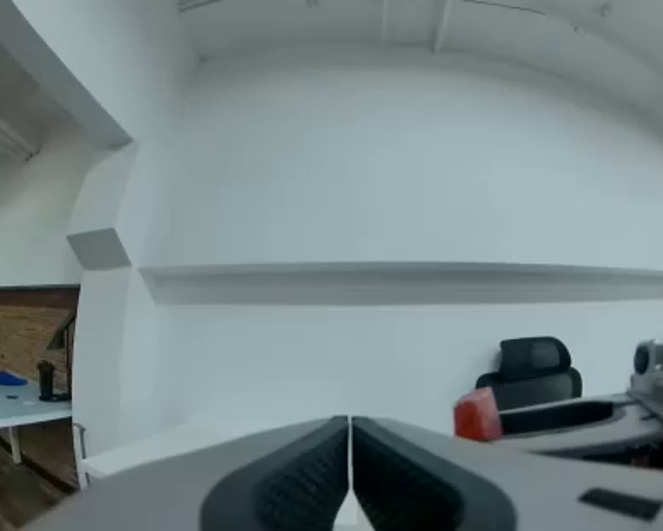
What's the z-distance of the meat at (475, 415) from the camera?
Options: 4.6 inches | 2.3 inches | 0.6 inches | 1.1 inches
4.6 inches
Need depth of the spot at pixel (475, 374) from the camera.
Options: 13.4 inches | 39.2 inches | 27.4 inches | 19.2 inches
39.2 inches
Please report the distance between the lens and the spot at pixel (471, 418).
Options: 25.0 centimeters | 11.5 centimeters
11.5 centimeters
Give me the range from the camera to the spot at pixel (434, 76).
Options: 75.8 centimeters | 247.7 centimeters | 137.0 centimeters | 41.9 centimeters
137.0 centimeters
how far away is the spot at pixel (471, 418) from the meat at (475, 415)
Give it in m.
0.003 meters
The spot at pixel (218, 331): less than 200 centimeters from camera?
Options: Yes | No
Yes
